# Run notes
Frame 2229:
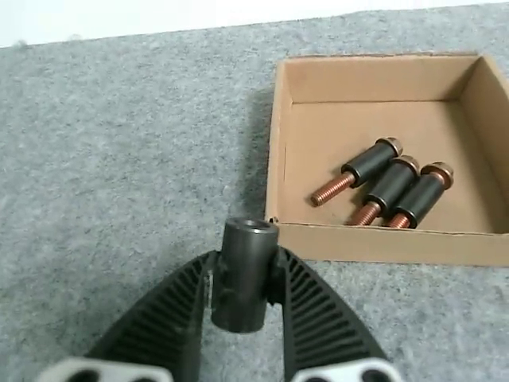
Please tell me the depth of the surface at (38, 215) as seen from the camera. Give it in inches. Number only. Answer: 9.8
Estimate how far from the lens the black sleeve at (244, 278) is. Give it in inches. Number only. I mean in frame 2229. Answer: 4.6
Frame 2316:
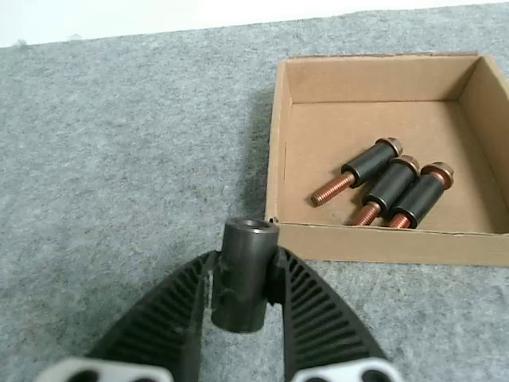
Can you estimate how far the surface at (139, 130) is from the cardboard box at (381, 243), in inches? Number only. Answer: 8.4
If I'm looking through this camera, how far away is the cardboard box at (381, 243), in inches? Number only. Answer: 7.5
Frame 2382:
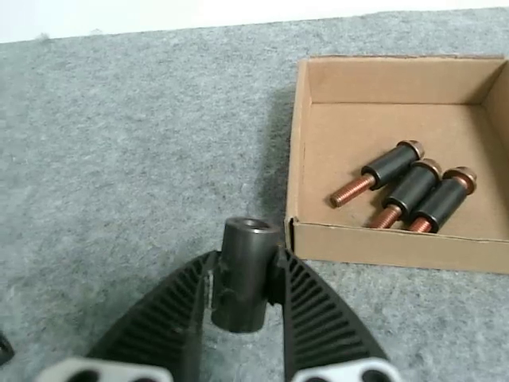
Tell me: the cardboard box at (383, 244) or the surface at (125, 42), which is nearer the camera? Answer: cardboard box at (383, 244)
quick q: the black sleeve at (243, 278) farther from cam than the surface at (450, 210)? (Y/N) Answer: N
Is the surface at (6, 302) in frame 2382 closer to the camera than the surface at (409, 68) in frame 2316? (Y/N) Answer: Y
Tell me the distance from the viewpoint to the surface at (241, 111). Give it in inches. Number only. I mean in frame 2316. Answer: 12.1
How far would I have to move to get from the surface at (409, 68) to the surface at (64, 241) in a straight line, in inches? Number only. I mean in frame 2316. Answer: 10.8
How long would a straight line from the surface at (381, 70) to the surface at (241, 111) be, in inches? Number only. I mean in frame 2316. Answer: 4.6
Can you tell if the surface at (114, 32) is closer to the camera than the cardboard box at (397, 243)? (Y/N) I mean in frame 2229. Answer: N
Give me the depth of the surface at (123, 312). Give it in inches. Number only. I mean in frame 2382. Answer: 7.8
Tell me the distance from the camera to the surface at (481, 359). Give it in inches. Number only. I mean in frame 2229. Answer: 6.7
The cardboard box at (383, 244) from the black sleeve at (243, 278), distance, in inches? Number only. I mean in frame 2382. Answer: 3.9
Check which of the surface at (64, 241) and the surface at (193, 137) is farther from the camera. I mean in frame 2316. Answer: surface at (193, 137)
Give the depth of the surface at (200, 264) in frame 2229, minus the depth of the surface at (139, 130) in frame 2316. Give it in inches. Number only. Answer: -7.2
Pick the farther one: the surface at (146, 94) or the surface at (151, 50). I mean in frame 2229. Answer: surface at (151, 50)
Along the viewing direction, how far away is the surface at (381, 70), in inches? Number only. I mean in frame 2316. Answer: 10.9
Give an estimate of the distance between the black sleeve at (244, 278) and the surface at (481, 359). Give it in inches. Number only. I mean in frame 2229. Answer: 5.2
